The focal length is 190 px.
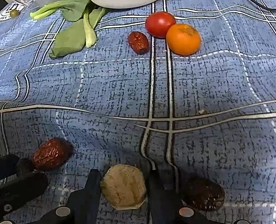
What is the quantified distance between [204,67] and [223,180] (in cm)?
10.1

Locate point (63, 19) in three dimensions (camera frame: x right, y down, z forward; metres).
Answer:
(-0.112, -0.146, 0.261)

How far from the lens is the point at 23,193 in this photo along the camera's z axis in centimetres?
9.9

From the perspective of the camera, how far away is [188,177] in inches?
4.44

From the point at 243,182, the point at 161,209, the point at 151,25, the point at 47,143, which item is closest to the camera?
the point at 161,209

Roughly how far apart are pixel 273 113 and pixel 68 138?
0.492ft

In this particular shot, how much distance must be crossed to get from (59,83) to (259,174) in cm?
18.7

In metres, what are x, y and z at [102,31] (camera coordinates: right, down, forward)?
(-0.041, -0.099, 0.219)

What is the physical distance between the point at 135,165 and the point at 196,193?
4.3cm

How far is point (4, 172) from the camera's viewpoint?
12.7cm

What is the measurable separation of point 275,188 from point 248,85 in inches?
3.48

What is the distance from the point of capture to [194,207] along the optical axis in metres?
0.10

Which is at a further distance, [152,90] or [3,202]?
[152,90]

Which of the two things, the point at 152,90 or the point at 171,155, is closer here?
the point at 171,155

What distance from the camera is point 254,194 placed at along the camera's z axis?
99 mm

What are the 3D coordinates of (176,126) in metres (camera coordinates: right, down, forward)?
(0.027, 0.010, 0.131)

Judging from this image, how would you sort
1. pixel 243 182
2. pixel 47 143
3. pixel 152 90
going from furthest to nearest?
pixel 152 90 → pixel 47 143 → pixel 243 182

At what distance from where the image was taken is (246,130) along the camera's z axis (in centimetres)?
10.3

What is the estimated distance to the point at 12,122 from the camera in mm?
148

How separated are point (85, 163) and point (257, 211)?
0.13 meters

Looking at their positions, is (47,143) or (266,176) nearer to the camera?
(266,176)

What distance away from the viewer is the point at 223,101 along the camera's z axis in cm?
14.2

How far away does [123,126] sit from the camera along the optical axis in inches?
4.89
